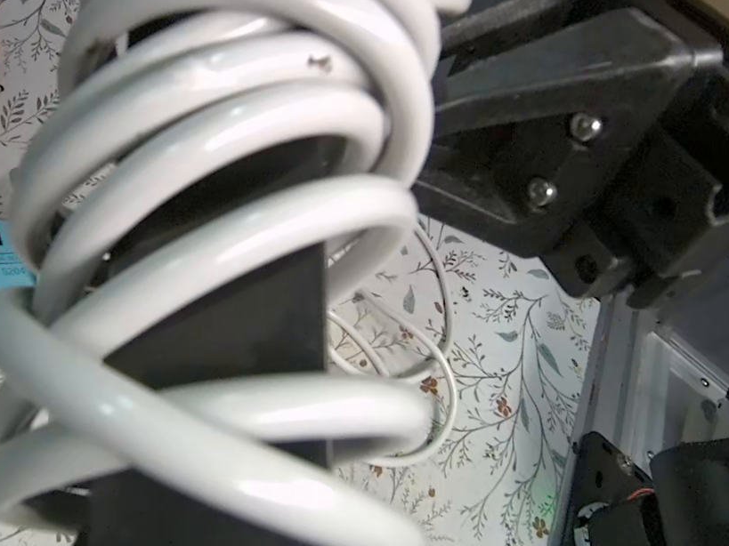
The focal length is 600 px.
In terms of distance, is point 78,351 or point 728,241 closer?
point 78,351

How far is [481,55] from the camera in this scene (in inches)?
6.63

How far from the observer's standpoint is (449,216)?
17.9cm

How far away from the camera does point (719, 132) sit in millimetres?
163

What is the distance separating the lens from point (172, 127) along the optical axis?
0.071 metres

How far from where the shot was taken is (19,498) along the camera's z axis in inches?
2.67

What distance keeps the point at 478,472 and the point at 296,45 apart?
51.0cm

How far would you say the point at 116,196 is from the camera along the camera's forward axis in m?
0.069

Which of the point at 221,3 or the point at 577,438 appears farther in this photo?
the point at 577,438

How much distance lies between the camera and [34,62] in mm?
484

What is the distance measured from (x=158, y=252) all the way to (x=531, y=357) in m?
0.617

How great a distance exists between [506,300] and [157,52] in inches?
24.86

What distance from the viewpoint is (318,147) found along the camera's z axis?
0.085 m

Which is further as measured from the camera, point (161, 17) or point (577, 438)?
point (577, 438)

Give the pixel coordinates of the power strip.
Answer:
[237,323]

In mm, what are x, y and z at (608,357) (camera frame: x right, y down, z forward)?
(237, 77, 720)

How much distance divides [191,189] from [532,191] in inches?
4.73

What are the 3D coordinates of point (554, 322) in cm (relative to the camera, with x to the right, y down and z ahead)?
(18.2, 4.4, 70.0)
